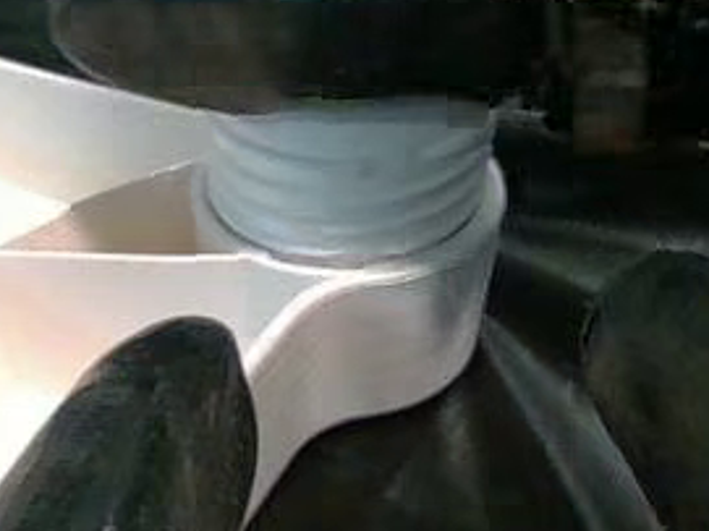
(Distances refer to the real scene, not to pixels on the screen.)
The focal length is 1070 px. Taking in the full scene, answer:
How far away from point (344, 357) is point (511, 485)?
36 mm

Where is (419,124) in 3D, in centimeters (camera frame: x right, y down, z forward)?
(0.9, -1.9, 14.3)

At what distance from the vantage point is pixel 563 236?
221 millimetres

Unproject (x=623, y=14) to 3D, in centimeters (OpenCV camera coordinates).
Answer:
(3.1, -2.9, 12.1)

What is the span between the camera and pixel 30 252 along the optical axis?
0.151 meters

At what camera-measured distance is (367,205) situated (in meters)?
0.150

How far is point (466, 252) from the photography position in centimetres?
16.2

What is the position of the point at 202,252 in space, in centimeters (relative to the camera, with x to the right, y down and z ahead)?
(-2.4, -0.2, 16.9)

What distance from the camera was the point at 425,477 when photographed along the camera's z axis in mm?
177

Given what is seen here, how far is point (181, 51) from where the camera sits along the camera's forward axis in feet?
0.413

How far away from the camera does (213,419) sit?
8.6 cm

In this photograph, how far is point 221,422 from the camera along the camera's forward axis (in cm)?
8.9

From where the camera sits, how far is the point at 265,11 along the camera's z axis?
120 millimetres
